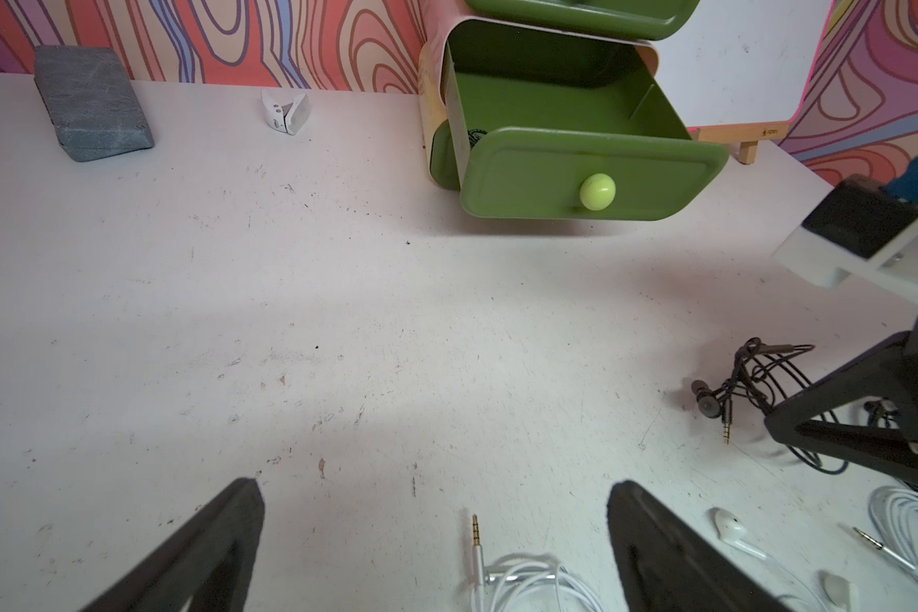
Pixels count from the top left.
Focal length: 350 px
Query: Report the light-green knob's offset above or below the gripper's aim line in the gripper's frame. Tell me briefly.
Result: 43 millimeters up.
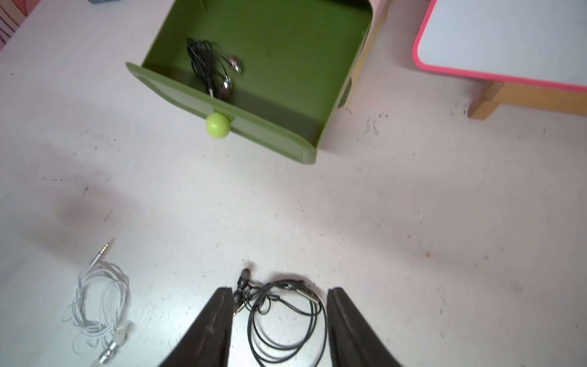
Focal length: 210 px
Query: Report the whiteboard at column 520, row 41's offset above or below the gripper's aim line in the gripper's frame. Tell me briefly.
Result: 116 millimeters up.
